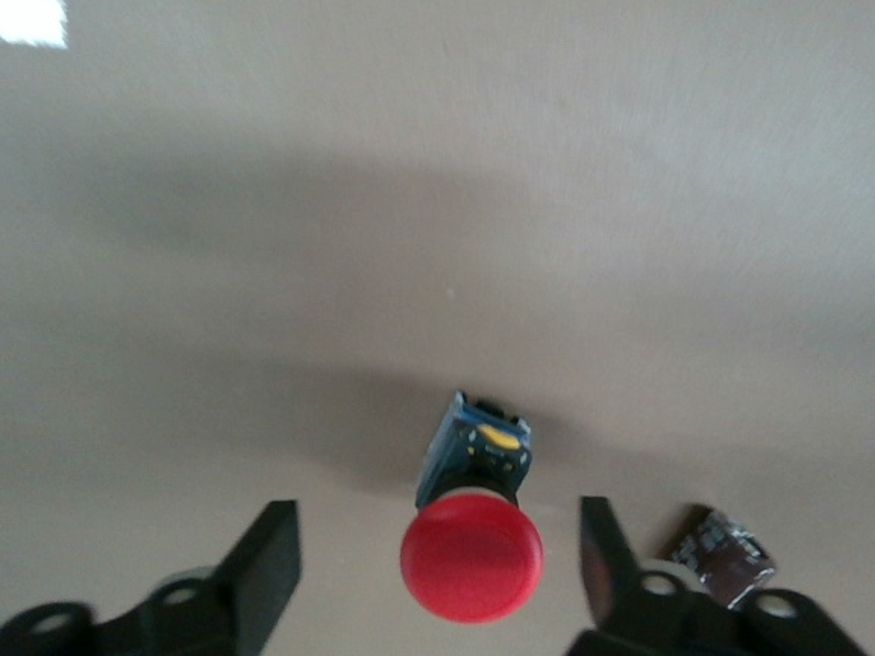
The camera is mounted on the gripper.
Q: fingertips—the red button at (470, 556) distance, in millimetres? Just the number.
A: 14
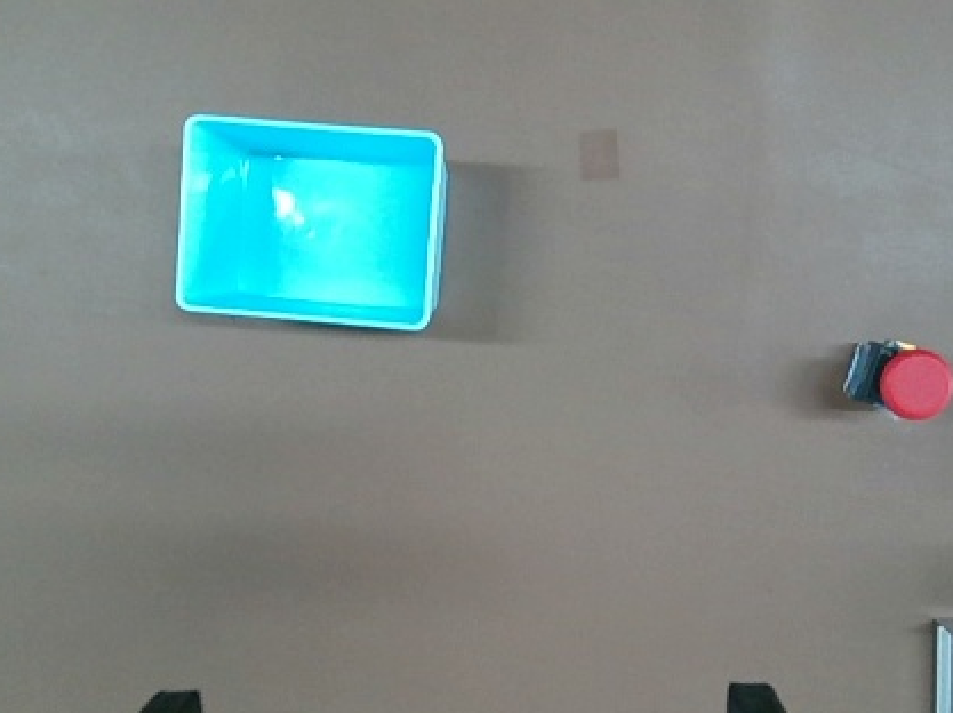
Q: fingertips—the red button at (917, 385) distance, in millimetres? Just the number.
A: 383
